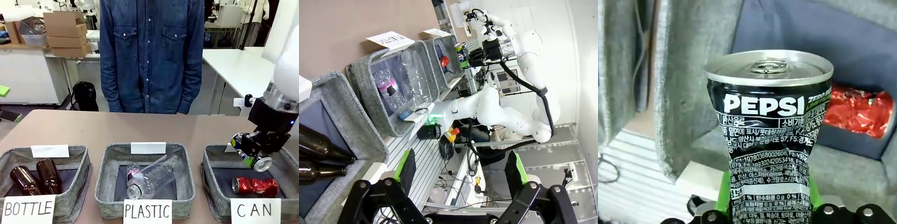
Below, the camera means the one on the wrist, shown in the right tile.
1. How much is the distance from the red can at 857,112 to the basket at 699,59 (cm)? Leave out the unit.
16.7
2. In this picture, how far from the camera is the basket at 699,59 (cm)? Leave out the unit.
25.5
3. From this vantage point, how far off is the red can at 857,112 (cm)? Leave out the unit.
23.5
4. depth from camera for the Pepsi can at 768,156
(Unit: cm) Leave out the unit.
11.8
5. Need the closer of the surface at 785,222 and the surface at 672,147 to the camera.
surface at 785,222
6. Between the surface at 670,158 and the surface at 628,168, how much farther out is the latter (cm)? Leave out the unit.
34.7
